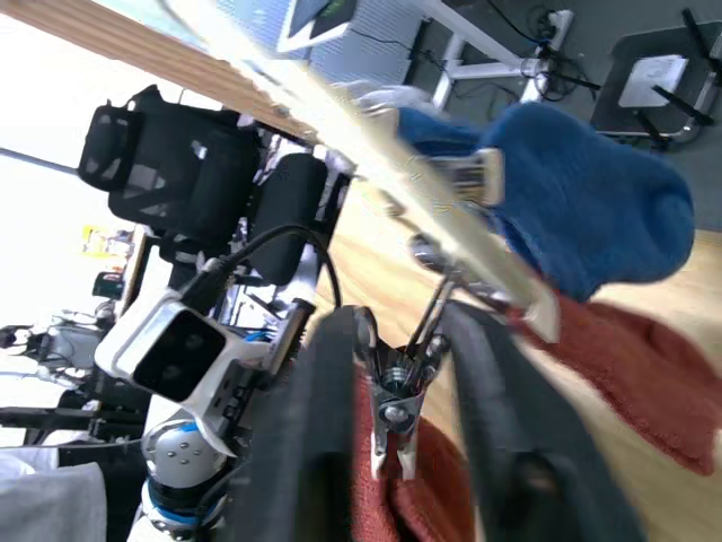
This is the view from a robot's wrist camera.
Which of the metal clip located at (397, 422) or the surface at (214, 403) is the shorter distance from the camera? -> The metal clip located at (397, 422).
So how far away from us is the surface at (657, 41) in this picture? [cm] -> 93 centimeters.
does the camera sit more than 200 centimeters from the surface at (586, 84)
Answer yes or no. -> No.
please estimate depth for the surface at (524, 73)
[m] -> 1.17 meters.
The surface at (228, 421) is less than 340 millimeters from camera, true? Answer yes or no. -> Yes.
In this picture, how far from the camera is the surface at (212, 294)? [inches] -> 10 inches.
